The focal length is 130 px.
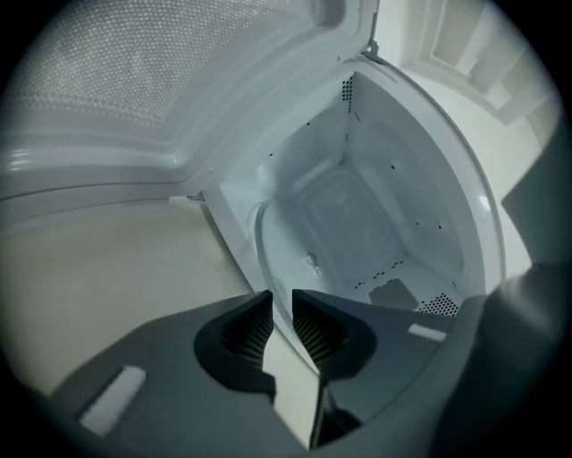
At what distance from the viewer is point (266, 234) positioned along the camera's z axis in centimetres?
16.5

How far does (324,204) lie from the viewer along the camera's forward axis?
0.336 m

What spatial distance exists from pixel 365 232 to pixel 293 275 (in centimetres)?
23.2

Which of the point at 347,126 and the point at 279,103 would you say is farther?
the point at 347,126

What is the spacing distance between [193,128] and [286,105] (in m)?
0.080

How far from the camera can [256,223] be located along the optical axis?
0.155m

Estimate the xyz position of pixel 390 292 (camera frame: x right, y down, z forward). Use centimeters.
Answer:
(19.6, 12.0, 19.9)

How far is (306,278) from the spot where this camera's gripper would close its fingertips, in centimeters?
9.3

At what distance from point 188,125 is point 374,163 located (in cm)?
27.5

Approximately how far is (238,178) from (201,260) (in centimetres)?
9.8

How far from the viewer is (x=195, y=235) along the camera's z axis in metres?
0.129

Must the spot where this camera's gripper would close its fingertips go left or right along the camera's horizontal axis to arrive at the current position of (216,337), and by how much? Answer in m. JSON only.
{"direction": "left", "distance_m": 0.037}

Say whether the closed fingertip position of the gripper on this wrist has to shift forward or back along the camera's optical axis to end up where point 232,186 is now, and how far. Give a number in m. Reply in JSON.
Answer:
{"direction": "forward", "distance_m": 0.037}

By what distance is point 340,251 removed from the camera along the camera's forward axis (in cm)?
32.4

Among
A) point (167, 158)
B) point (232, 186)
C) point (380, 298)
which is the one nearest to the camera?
point (167, 158)

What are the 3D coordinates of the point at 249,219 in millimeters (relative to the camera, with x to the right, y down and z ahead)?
(-39, -9, 148)

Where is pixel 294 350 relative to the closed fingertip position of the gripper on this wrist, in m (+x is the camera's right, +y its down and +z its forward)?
(0.005, 0.103, 0.027)

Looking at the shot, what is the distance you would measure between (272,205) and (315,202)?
0.529 feet

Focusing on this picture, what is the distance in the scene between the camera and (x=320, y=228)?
13.44 inches

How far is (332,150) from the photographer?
242 mm

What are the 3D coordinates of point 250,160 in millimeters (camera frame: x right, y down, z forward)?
(-37, -73, 136)

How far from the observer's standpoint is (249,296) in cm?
8.9

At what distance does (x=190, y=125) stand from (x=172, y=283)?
0.126 metres

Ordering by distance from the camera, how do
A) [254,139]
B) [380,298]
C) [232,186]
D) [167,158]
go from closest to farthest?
[167,158], [254,139], [232,186], [380,298]

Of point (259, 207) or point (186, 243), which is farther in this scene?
point (259, 207)

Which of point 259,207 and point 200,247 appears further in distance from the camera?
point 259,207

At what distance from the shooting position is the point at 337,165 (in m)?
0.305
